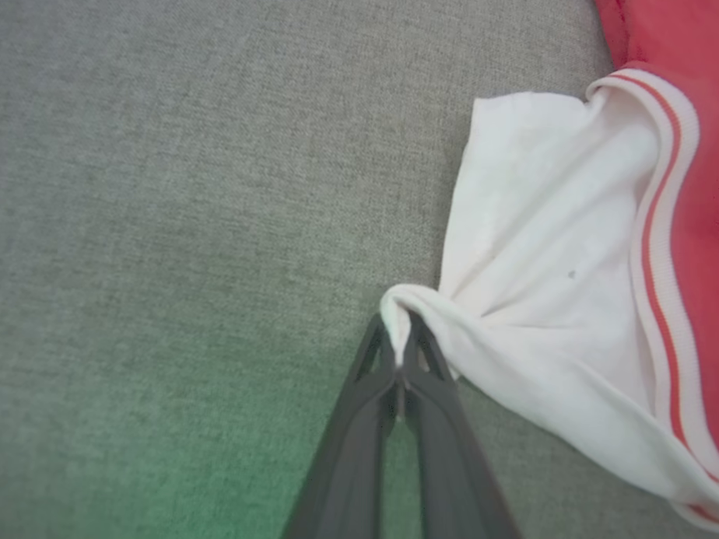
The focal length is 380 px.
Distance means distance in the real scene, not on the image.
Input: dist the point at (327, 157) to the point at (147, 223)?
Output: ~6 centimeters
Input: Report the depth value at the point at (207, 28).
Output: About 14 centimeters from the camera.
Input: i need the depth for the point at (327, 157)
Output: Roughly 13 centimeters from the viewpoint.
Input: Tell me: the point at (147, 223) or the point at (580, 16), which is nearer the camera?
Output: The point at (147, 223) sits closer.
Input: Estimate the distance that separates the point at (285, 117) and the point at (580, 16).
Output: That's roughly 14 centimeters.
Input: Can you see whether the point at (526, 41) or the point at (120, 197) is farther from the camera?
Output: That's the point at (526, 41).
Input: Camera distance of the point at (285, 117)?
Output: 13 centimeters, roughly.
